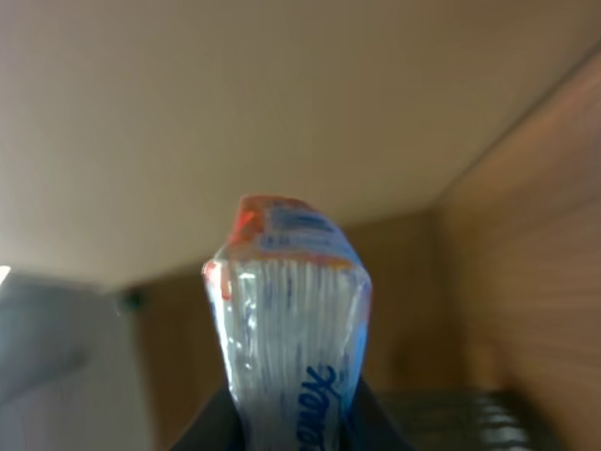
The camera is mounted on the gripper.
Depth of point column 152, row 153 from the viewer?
34.7 centimeters
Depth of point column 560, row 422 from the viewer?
47.7 centimeters
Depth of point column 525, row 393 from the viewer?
56.9 centimeters
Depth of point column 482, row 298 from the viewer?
67.3 centimeters
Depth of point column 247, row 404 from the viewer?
6.8 centimeters
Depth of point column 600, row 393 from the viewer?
38.3 centimeters
